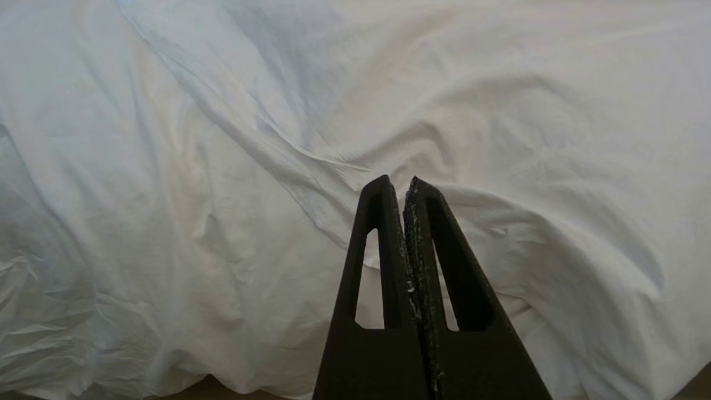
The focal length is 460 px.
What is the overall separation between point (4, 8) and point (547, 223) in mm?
642

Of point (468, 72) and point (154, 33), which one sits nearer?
point (468, 72)

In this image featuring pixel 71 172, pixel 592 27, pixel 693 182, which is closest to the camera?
pixel 693 182

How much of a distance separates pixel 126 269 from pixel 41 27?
0.959 ft

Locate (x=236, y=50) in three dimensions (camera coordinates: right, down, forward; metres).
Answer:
(-0.119, -0.149, 0.462)

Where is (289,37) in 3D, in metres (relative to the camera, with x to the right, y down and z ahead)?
(-0.061, -0.151, 0.430)

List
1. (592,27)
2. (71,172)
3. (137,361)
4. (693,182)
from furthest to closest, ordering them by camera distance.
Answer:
(137,361)
(71,172)
(592,27)
(693,182)

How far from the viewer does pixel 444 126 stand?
36.0cm

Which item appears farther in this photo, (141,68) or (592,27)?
(141,68)

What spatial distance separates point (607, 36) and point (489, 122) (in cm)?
12.1

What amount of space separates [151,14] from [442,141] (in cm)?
36.6

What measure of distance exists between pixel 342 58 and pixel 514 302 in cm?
26.8

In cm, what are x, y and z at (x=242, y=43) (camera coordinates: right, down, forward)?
(-11.4, -15.8, 46.6)

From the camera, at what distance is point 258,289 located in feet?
1.384

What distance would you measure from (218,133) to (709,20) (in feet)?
1.421

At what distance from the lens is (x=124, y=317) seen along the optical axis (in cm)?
45.4

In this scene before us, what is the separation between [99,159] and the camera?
43.3 cm

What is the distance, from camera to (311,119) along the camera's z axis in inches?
15.37

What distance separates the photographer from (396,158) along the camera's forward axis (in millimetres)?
362

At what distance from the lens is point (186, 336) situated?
17.56 inches

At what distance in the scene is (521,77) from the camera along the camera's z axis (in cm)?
35.0

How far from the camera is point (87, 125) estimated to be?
1.458 ft

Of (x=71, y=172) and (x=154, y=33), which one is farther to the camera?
(x=154, y=33)
